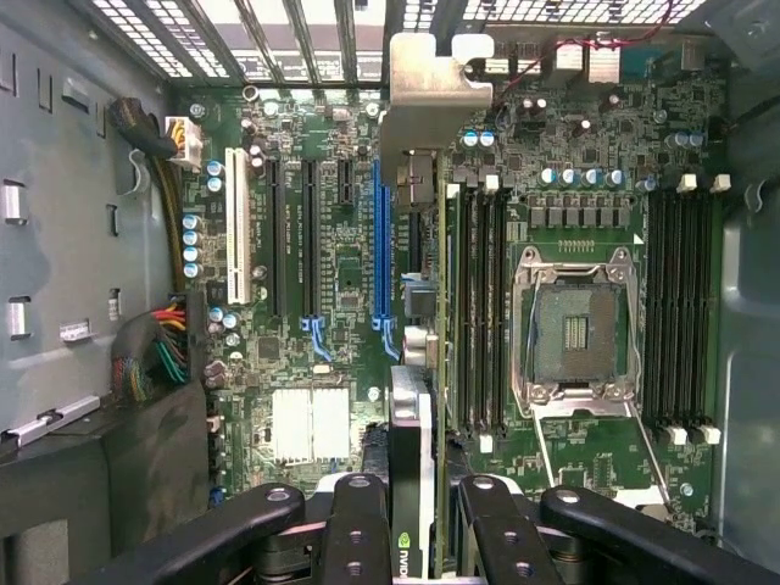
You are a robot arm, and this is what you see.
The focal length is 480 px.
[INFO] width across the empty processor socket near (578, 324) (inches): 1.9
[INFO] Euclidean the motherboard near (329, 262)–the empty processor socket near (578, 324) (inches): 6.0
